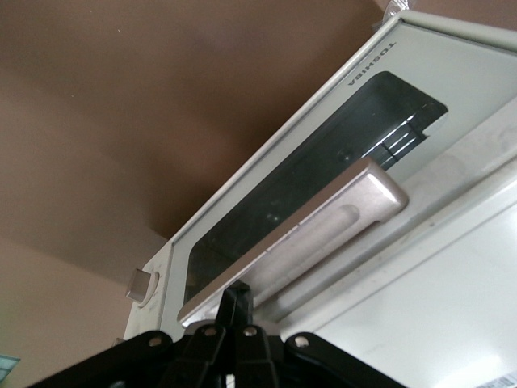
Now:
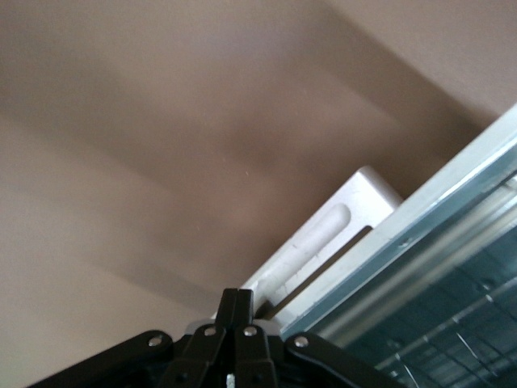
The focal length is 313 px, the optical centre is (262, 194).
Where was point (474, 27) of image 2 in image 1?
out of view
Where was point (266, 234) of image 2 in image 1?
[149, 105]
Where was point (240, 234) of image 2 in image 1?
[121, 105]
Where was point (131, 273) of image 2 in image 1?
[2, 151]
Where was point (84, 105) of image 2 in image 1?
out of view
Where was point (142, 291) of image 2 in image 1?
[20, 173]
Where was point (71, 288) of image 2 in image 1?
out of view
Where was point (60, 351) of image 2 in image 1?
out of view
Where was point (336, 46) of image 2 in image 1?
out of view
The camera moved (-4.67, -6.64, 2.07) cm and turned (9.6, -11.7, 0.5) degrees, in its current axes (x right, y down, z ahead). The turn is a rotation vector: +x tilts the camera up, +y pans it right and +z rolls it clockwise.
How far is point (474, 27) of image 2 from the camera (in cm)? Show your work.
Same point in image 1: out of view, so can't triangulate
Depth ≈ 20.5 cm
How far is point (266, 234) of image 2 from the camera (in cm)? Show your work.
Same point in image 1: (149, 105)
Lens distortion: small
Corrected for the turn = (149, 105) rotated by (-9.6, 11.7, -0.5) degrees = (219, 163)
Shift in y = 163 - 234 = -71 px
Pixels from centre = 163 - 194 = -31 px
Depth = (focal length × move down - pixels from centre × move ahead) / shift = (313 × (-6.64) - (-31) × 2.07) / (-71) = (-2078.32 - (-64.17)) / (-71) = -2014.15 / (-71) = 28.4 cm
